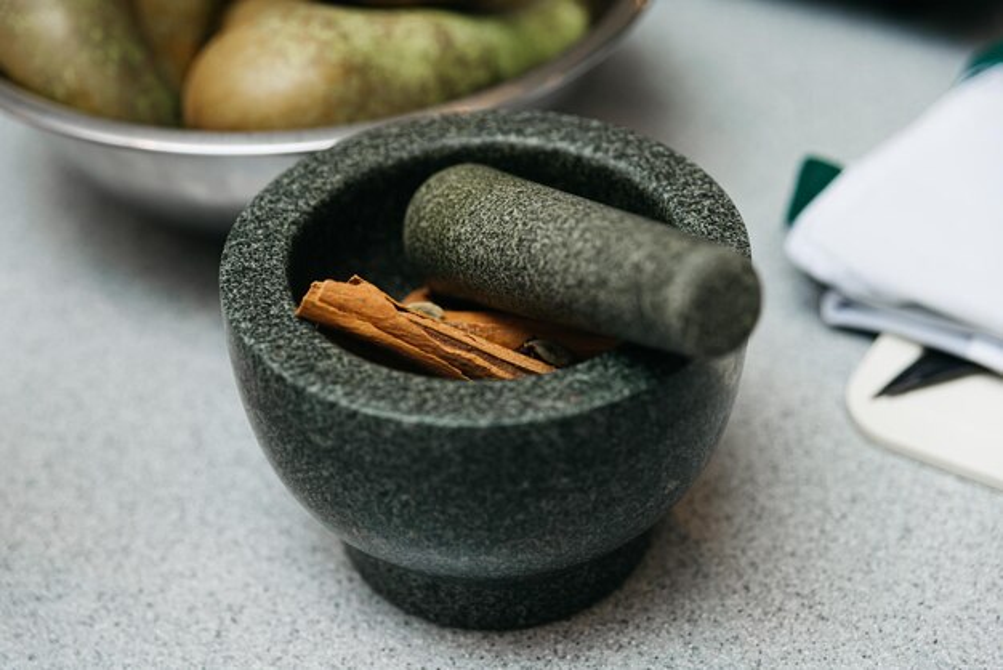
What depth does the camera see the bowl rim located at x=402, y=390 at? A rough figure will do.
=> ~42 cm
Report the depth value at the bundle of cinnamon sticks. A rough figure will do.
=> ~45 cm
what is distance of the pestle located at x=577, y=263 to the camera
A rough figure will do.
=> ~43 cm
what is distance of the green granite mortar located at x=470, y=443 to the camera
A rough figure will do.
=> ~41 cm
